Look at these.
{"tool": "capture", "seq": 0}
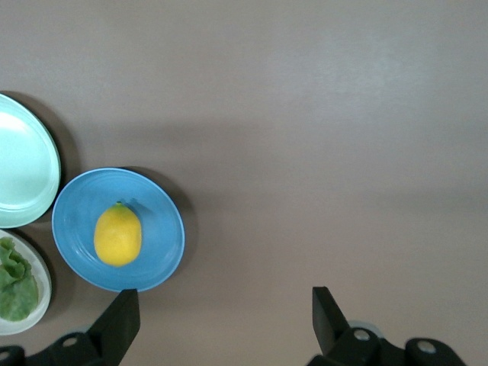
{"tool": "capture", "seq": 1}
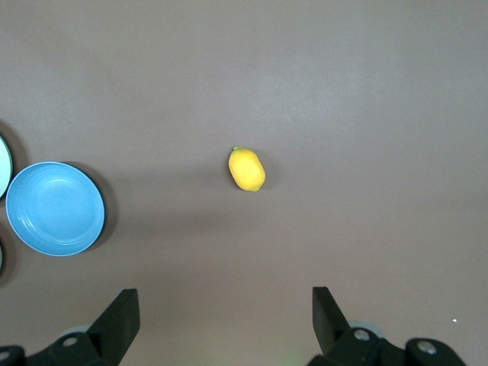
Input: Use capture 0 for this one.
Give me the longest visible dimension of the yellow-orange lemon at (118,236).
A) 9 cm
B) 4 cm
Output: A
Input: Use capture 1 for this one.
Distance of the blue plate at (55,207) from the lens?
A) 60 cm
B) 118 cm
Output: A
